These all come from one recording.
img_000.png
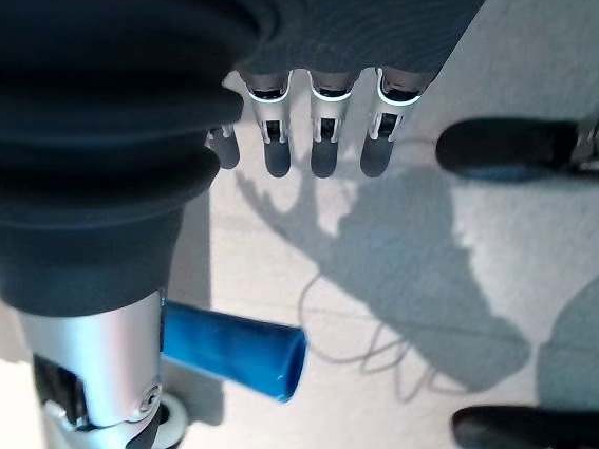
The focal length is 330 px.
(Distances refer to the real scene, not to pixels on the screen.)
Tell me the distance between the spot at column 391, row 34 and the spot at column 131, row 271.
around 3.5 inches

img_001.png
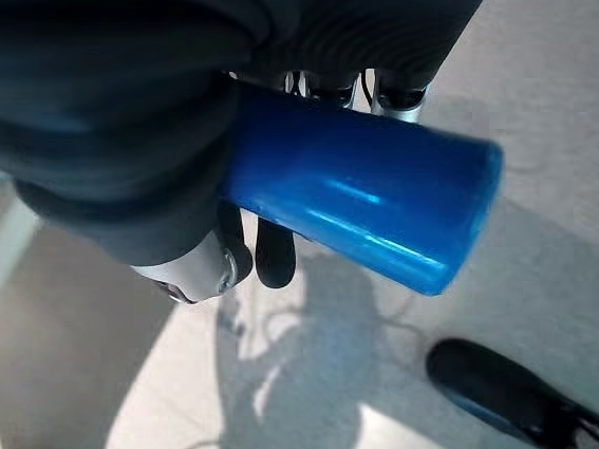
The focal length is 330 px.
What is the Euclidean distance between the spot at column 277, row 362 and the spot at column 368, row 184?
around 18.3 inches

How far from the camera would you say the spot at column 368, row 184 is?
around 2.8 inches

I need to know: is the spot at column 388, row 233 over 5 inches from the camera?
no

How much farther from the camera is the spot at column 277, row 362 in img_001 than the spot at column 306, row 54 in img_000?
15.1 inches

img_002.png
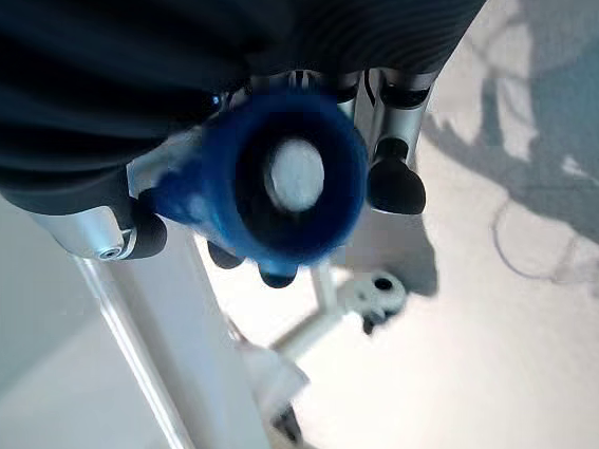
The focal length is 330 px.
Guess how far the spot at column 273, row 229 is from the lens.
around 2.6 inches

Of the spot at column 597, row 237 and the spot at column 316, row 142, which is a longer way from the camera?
the spot at column 597, row 237

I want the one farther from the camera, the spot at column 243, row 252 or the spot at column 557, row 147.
the spot at column 557, row 147

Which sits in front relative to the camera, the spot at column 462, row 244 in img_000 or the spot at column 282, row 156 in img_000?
the spot at column 282, row 156 in img_000

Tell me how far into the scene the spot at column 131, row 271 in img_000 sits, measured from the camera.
around 3.2 inches

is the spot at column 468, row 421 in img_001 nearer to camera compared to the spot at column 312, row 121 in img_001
no

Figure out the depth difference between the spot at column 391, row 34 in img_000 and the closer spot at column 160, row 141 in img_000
around 1.1 inches

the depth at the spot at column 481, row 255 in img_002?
around 20.3 inches

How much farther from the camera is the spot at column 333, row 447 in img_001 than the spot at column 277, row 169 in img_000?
8.4 inches

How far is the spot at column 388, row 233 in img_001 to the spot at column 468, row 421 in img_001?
around 19.8 inches

